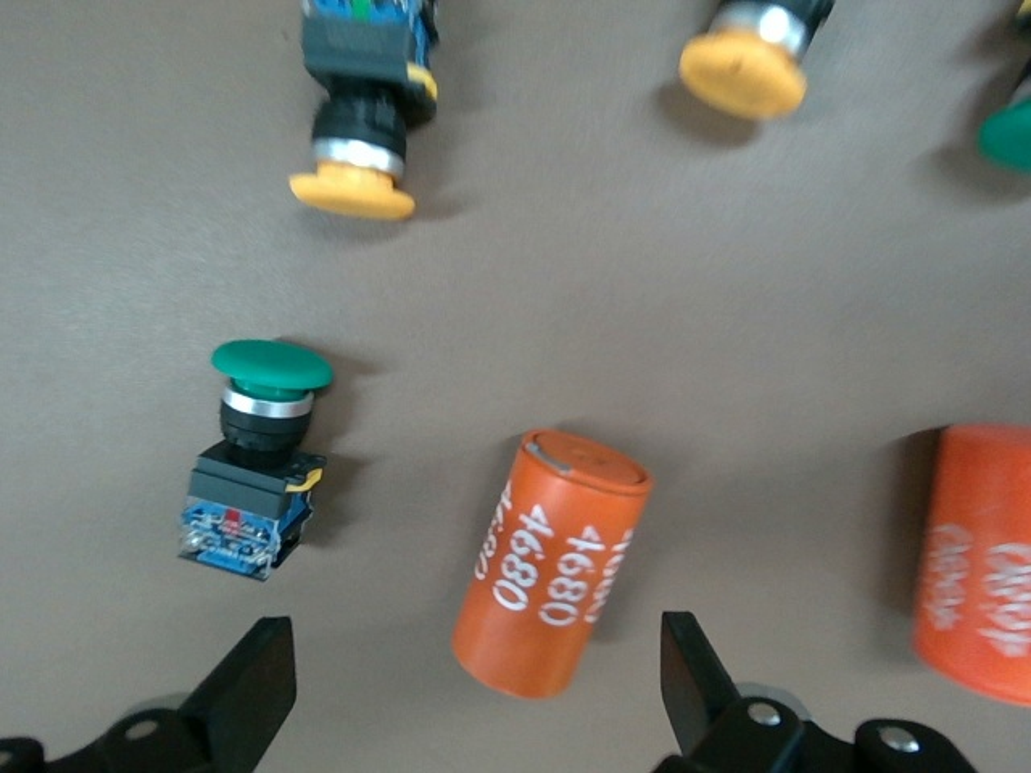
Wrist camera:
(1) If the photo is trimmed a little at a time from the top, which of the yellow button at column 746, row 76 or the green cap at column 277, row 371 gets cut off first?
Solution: the yellow button
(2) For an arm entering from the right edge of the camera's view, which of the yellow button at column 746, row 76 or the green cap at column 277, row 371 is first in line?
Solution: the yellow button
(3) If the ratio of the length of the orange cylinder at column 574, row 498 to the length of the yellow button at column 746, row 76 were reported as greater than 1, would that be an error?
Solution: no
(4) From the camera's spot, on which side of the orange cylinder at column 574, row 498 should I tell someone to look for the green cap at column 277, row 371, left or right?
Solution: left
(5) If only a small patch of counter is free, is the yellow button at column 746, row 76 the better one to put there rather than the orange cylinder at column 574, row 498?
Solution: yes
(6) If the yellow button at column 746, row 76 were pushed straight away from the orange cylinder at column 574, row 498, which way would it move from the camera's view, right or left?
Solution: right
